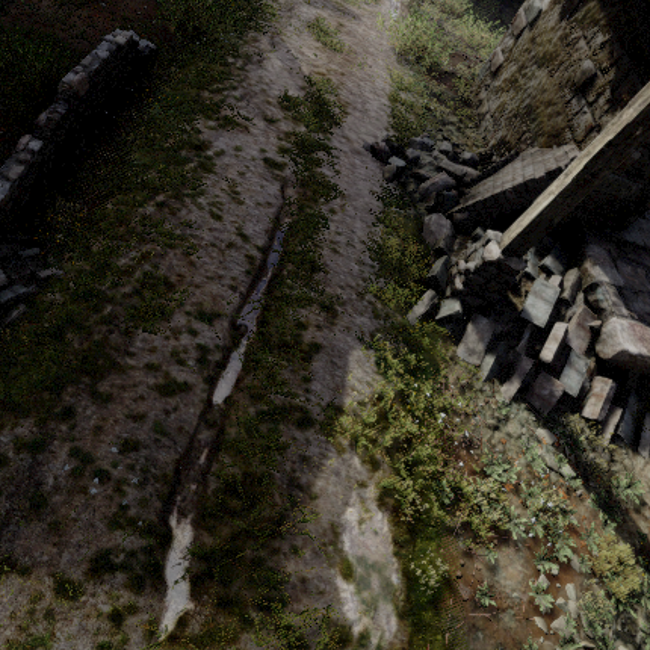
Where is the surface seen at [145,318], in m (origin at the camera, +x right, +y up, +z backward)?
(-1.92, 0.09, -5.23)

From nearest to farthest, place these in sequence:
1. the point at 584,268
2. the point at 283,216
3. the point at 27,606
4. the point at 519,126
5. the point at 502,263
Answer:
the point at 27,606, the point at 502,263, the point at 283,216, the point at 584,268, the point at 519,126

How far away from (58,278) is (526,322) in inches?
238

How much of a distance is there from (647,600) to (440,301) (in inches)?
164

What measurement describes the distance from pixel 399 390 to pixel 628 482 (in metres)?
3.31

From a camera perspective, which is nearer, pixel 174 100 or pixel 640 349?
pixel 640 349

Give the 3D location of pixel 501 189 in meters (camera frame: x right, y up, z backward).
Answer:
(2.89, 2.24, -7.77)

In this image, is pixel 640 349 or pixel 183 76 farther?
pixel 183 76

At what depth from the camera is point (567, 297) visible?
23.3ft

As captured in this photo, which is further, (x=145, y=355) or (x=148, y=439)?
(x=145, y=355)

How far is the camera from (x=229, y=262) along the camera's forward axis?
20.1 ft

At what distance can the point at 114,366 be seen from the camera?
486 cm

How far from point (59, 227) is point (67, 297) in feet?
4.88

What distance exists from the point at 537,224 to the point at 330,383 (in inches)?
125

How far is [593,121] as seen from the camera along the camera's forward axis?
7329 millimetres

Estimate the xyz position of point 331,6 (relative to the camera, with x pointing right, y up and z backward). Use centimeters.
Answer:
(18, 817, -1184)

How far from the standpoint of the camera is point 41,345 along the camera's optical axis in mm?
4784

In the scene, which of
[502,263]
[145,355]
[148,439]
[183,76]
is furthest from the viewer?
[183,76]

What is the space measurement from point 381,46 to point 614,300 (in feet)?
27.5

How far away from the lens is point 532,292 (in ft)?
23.0

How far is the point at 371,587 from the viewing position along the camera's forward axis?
180 inches

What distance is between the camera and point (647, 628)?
17.5 ft

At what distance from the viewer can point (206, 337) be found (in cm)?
542
